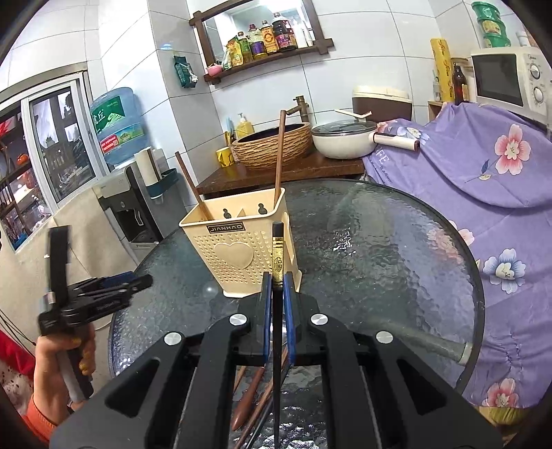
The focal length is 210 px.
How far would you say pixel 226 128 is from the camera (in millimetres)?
1256

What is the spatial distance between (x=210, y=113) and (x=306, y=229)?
1.071 meters

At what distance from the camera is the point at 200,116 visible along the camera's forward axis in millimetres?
1059

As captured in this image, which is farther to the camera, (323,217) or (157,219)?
(157,219)

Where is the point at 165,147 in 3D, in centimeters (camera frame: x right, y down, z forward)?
(-58.8, -40.3, 97.7)

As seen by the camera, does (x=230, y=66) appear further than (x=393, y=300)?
Yes

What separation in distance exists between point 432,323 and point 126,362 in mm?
493

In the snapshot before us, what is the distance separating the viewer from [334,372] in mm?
50

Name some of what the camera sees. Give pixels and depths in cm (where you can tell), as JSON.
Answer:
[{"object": "black chopstick", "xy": [277, 276], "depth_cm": 11.3}, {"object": "cream holder", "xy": [242, 249], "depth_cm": 27.3}, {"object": "glass table", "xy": [397, 249]}, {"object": "brown wooden handle", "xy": [247, 397], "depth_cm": 18.4}]

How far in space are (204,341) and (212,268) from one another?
0.875ft

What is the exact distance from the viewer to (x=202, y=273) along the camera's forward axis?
42.6 cm

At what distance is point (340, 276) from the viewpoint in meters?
0.330

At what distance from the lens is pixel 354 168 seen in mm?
750

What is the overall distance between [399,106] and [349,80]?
1.144 ft

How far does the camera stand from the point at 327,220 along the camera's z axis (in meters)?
0.481

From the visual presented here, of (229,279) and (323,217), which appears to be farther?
(323,217)

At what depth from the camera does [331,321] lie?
0.075 meters

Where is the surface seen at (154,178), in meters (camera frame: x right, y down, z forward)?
(-0.561, -0.204, 0.851)
